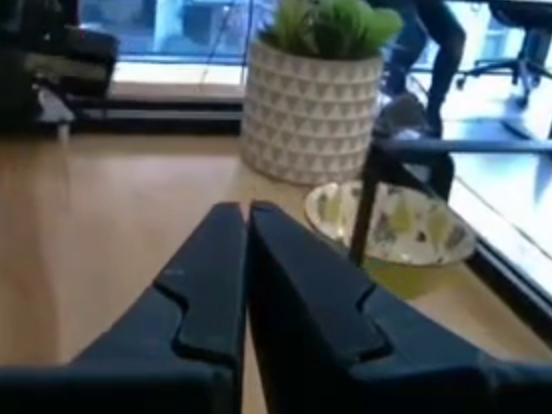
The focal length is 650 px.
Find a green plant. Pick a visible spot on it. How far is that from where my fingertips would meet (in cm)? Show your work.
Where the fingertips would meet: pixel (250, 228), depth: about 10.9 cm
Green plant: pixel (329, 27), depth: about 60.4 cm
Ahead = object depth - fingertip depth = 60.4 - 10.9 = 49.5 cm
Right of the fingertips: about 12.2 cm
Down from the fingertips: about -10.4 cm
Straight-line distance = sqrt(ahead^2 + right^2 + down^2) = sqrt(49.5^2 + 12.2^2 + (-10.4)^2) = 52.0 cm
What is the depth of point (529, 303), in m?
0.455
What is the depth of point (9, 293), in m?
0.434
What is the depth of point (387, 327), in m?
0.064
